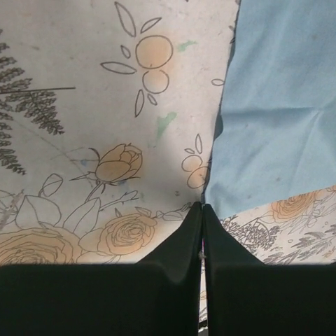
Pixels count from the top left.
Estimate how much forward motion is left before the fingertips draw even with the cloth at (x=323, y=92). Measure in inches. 1.7 inches
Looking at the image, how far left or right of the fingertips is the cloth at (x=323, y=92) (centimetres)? right: 5.9 centimetres
